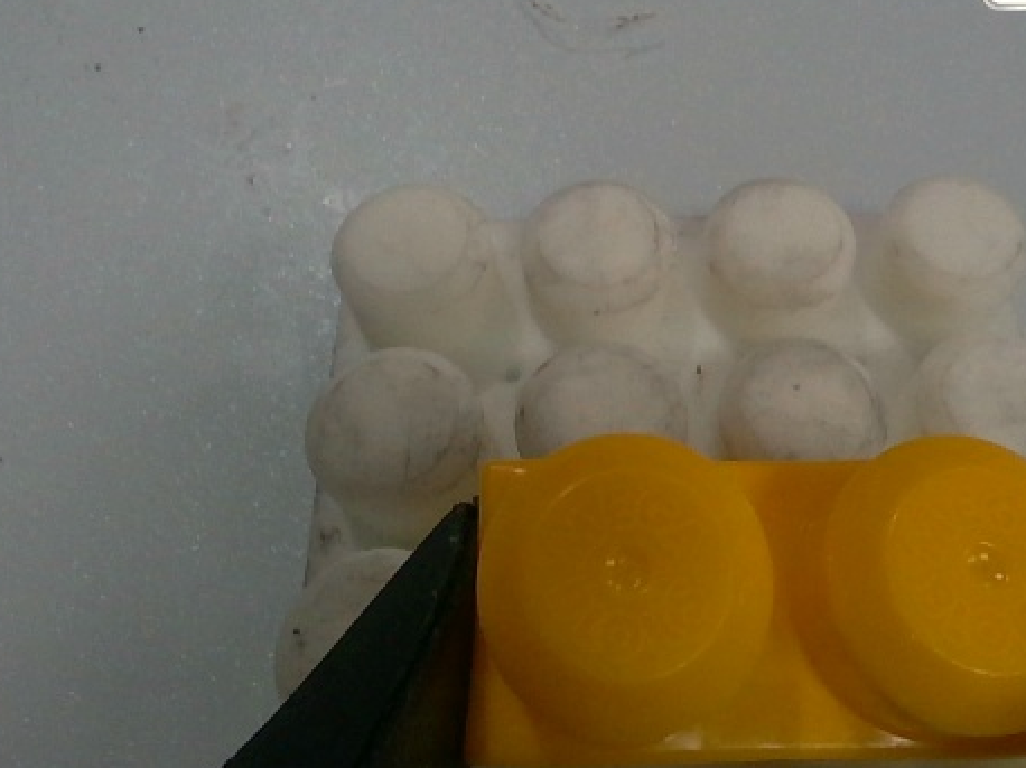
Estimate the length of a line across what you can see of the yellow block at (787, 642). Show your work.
True size ≈ 2.6 cm
Edge pixels: (787, 464), (787, 757)
Size in pixels = 757 − 464 = 293 px
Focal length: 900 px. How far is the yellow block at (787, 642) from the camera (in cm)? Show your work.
Depth = focal length × true size ÷ size in pixels = 900 × 2.6 ÷ 293 = 8.0 cm
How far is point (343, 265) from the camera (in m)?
0.139
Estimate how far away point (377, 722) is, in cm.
6.8
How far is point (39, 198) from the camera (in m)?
0.180
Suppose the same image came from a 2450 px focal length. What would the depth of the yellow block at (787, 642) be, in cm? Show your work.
Depth = focal length × true size ÷ size in pixels = 2450 × 2.6 ÷ 293 = 21.7 cm
